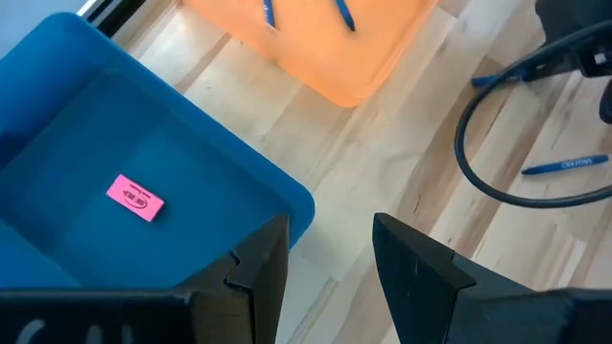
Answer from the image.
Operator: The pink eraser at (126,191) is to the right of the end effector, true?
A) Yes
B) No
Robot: B) No
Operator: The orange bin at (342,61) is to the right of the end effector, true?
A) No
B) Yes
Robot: B) Yes
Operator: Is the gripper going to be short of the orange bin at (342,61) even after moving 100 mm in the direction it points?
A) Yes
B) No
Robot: A) Yes
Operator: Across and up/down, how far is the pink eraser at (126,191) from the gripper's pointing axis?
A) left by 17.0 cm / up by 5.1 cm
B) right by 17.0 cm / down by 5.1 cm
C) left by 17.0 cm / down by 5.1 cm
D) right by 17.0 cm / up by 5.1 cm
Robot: C) left by 17.0 cm / down by 5.1 cm
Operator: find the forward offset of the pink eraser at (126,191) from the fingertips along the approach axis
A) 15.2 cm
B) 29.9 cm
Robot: A) 15.2 cm
